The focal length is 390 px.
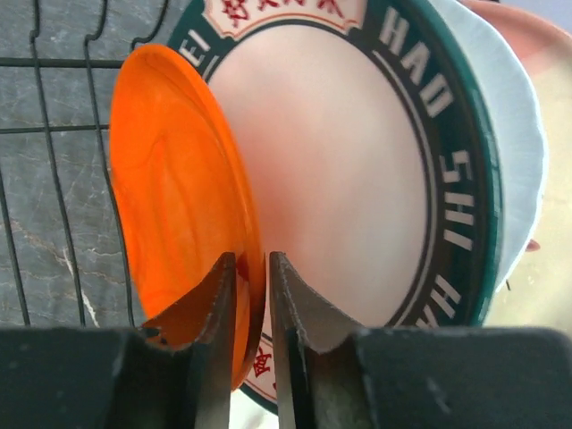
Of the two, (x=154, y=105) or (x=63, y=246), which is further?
(x=63, y=246)

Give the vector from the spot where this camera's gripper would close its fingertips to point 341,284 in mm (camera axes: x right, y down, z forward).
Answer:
(35, 10, 5)

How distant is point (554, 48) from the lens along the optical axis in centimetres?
16.7

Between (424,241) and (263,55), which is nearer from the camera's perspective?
(424,241)

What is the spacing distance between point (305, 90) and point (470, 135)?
6.7 centimetres

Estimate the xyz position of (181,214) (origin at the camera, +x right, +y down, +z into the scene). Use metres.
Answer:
(-0.051, 0.000, 0.184)

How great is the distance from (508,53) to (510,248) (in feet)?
0.248

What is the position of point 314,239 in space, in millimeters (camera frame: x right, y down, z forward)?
(11, 10, 159)

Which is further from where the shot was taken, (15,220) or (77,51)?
(77,51)

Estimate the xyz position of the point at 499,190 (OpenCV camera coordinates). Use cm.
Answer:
(5.5, -0.6, 10.4)

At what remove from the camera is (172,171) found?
182mm

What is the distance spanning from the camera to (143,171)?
19.4 cm

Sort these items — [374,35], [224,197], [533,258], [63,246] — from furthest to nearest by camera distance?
[63,246] → [533,258] → [224,197] → [374,35]

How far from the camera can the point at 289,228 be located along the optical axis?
16.6cm

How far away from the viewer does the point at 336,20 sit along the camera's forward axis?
0.443 ft

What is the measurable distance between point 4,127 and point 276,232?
169 millimetres

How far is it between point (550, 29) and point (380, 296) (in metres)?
0.131

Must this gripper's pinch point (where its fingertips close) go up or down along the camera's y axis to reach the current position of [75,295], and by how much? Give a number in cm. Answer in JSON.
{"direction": "down", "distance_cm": 3.1}

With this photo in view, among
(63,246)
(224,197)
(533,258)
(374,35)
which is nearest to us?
(374,35)

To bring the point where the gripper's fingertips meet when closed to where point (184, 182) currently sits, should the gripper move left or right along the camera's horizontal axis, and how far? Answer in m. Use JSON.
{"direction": "left", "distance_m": 0.035}

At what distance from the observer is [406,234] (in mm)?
133

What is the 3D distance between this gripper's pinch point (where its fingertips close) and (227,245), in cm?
2.1

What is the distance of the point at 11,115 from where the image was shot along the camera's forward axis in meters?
0.208

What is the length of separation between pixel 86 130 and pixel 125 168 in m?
0.055

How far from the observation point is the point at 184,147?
17.4cm

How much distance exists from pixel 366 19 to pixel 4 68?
0.204 metres

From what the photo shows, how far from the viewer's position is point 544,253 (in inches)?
7.29
